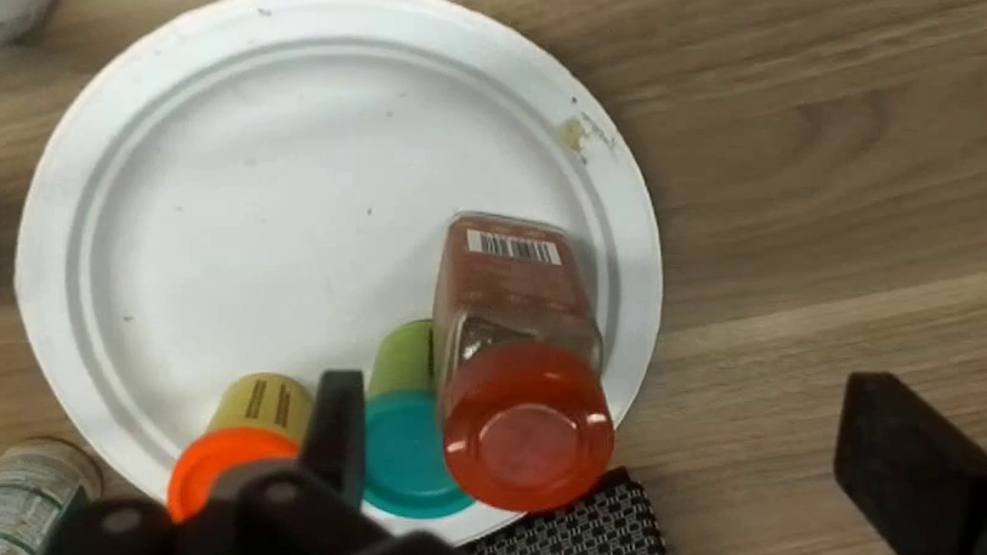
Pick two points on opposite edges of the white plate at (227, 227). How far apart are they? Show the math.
Actual size: about 21.0 cm
Edge pixels: (14, 274), (641, 174)
Size in pixels = sqrt((641 - 14)^2 + (274 - 174)^2) = 635 px
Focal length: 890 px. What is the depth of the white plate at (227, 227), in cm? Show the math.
Depth = focal length * actual size / size in pixels = 890 * 21.0 / 635 = 29.4 cm
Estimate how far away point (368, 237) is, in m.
0.314
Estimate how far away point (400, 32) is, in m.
0.266
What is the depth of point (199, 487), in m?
0.294
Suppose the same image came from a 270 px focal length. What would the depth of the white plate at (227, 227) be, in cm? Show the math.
Depth = focal length * actual size / size in pixels = 270 * 21.0 / 635 = 8.9 cm
